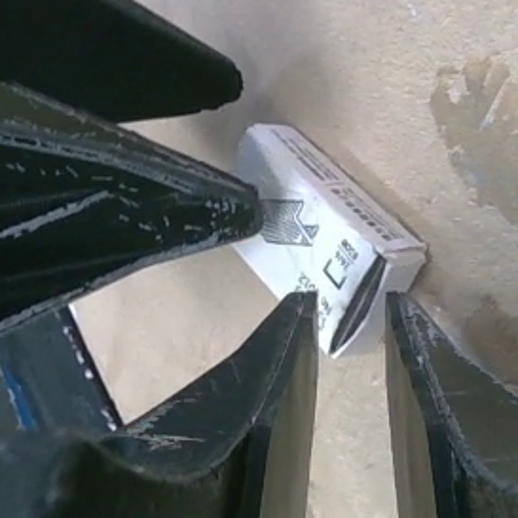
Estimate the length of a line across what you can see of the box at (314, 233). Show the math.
Actual size ≈ 3.3 cm
Opposite edges: (267, 286), (357, 188)
Size in the image = sqrt((357 - 267)^2 + (286 - 188)^2) = 133 px
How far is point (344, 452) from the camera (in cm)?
19.4
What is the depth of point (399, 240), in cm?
16.6
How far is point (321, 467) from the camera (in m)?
0.201
